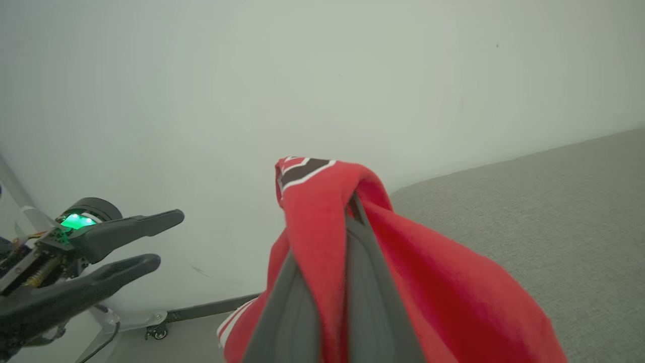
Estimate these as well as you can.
Operator: Figure out whether the surface at (107, 103) or the surface at (243, 254) is nearer the camera. Tell me briefly.
Robot: That's the surface at (107, 103).
Operator: Give me the range from the camera to the surface at (209, 201). Roughly is fine. Tell me briefly.
Robot: 65 cm.
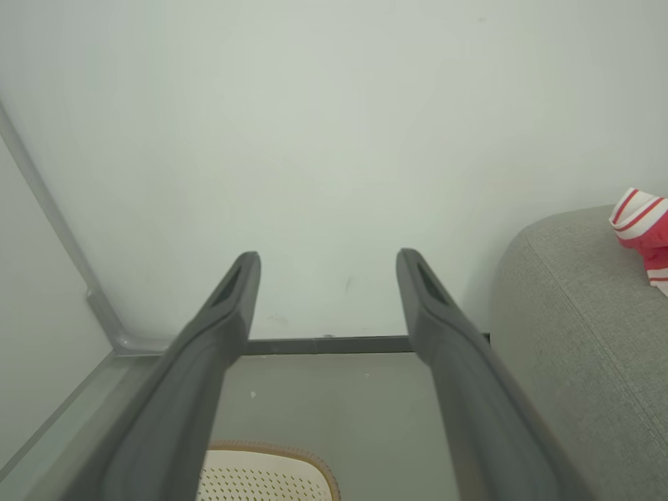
Operator: Figure out whether the surface at (83, 37) or the surface at (83, 403) is nearer the camera. Tell me briefly.
Robot: That's the surface at (83, 37).
Operator: Give me the range from the camera to the surface at (445, 339). Roughly is fine. Tell me briefly.
Robot: 8 cm.
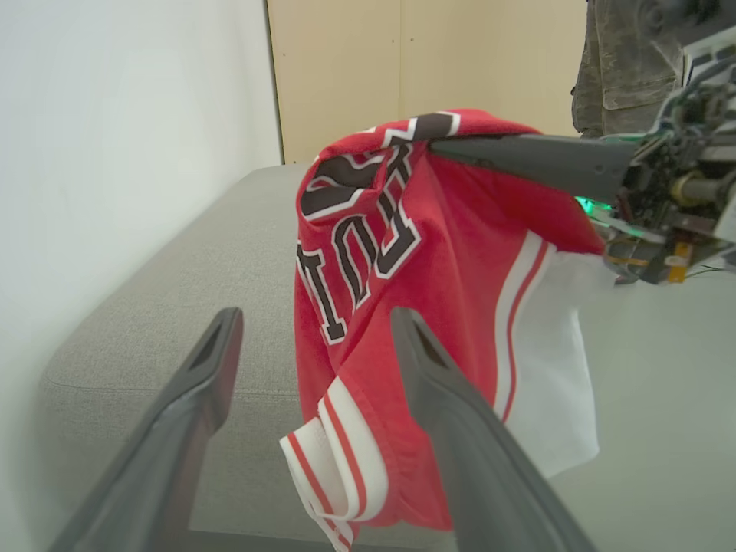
Operator: Figure out whether the surface at (374, 217) or the surface at (258, 83) is nearer the camera. Tell me briefly.
Robot: That's the surface at (374, 217).
Operator: Give me the range from the camera to the surface at (5, 55). Roughly is fine. Tell me briefly.
Robot: 40 cm.
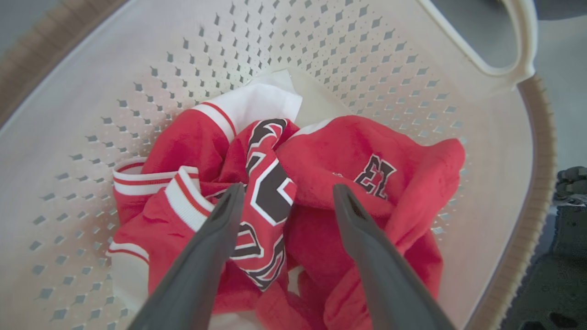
Operator: Figure out whether the surface at (381, 15) or the surface at (54, 42) is nearer the camera. Tell me briefly.
Robot: That's the surface at (54, 42).
Operator: Give me the range from the camera to the surface at (407, 34). Roughly is fine. Tell me briefly.
Robot: 14 cm.
